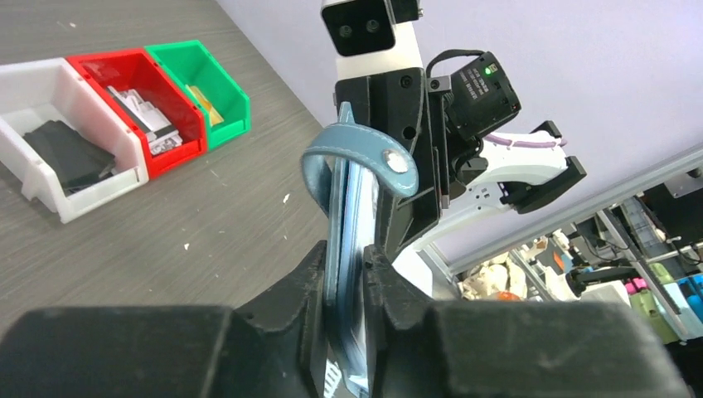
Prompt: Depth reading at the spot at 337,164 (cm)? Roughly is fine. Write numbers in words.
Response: Thirteen centimetres

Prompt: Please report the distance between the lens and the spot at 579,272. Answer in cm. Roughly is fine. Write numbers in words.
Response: One hundred thirty-nine centimetres

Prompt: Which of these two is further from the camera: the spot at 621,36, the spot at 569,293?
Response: The spot at 569,293

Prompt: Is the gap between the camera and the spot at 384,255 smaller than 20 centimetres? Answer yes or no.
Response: Yes

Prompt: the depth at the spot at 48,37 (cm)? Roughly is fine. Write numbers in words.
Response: Fifty-four centimetres

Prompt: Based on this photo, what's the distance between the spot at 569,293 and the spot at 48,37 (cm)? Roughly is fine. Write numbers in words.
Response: One hundred seventy centimetres

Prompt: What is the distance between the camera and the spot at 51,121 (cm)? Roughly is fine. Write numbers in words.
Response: Forty-six centimetres

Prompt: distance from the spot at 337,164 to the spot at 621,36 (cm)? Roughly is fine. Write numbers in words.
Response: Seventy-nine centimetres

